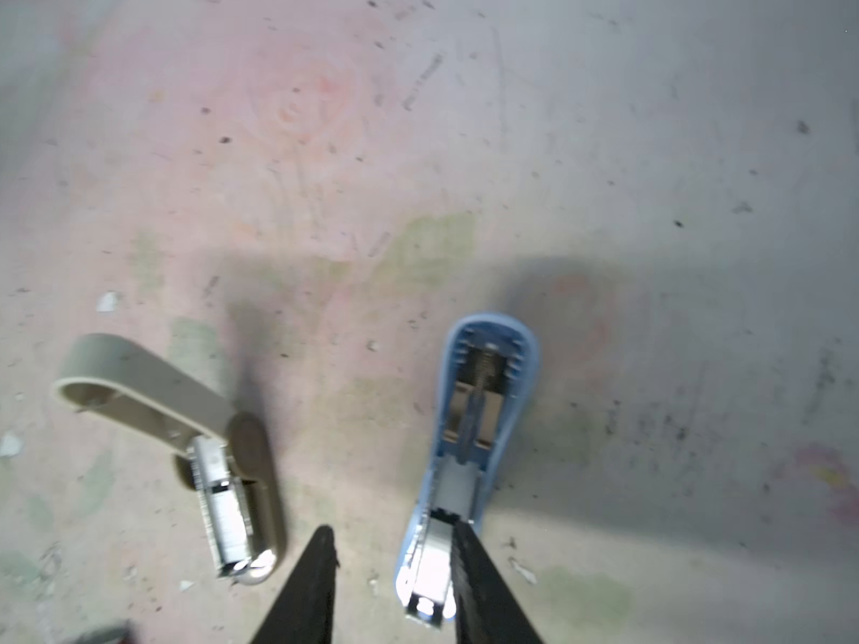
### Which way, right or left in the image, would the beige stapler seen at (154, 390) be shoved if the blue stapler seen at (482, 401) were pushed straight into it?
Left

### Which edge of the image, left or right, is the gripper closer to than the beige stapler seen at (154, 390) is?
Right

